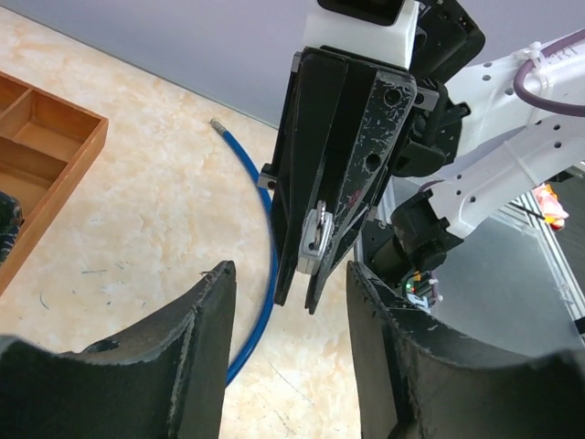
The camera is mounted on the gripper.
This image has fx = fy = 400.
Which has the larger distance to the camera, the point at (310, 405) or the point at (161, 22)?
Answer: point at (161, 22)
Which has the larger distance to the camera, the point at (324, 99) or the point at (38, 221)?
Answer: point at (38, 221)
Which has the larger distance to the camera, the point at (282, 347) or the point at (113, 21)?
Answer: point at (113, 21)
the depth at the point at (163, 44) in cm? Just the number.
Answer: 68.7
